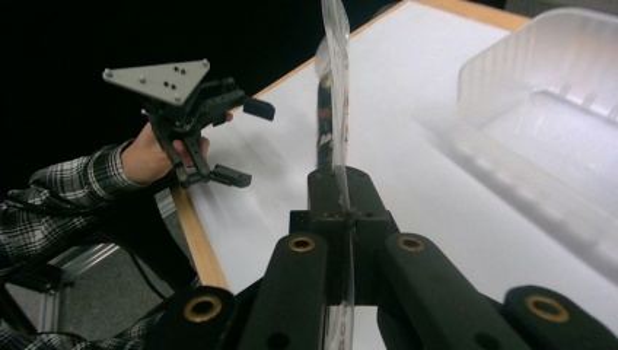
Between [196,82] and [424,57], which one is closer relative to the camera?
[196,82]

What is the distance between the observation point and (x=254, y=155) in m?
0.45

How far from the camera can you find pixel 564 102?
34.8 cm

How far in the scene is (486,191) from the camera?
0.32 m

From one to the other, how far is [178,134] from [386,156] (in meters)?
0.24

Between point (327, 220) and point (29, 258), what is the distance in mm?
498

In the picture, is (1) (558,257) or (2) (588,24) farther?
(2) (588,24)

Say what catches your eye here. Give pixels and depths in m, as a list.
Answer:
- tub (560,94): 0.352 m

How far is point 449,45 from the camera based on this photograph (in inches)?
18.16

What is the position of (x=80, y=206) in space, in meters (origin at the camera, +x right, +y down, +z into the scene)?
(-0.287, 0.040, 0.396)

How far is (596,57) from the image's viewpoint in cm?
30.5

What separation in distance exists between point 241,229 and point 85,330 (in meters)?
1.21

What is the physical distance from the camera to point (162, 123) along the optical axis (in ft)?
1.09

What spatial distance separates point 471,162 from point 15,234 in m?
0.55

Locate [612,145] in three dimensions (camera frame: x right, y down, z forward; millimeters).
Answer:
(296, -29, 306)

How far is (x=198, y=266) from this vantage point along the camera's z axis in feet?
1.23

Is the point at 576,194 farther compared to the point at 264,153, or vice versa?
the point at 264,153

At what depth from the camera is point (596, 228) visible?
0.25m
